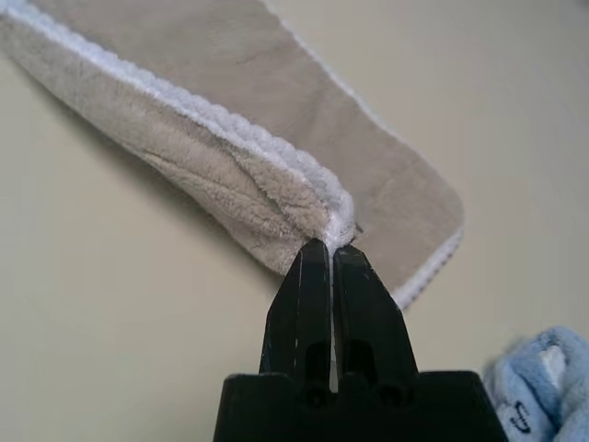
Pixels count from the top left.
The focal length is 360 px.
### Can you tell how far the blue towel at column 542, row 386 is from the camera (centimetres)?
15.0 centimetres

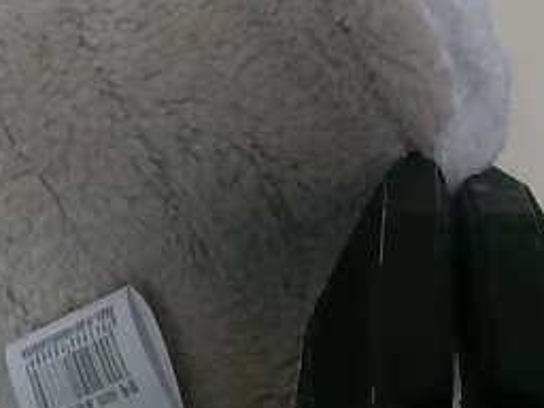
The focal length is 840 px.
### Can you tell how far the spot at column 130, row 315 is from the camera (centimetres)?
12.9 centimetres

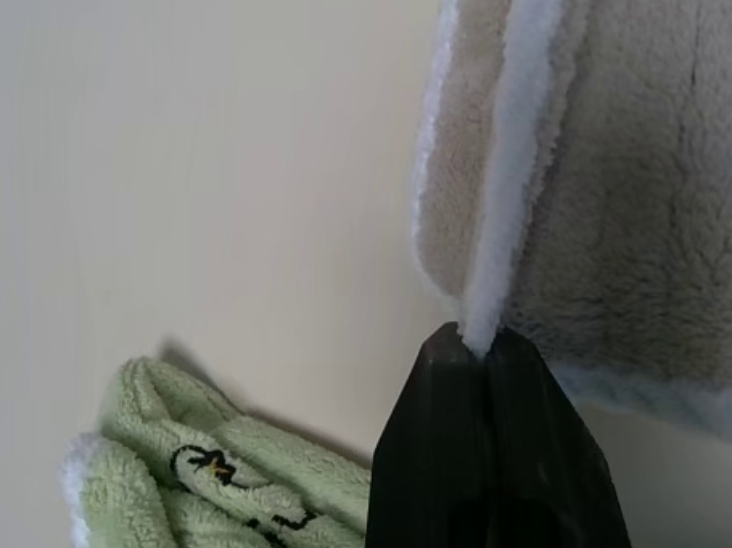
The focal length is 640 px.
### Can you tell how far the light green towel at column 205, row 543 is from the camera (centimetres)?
14.8 centimetres

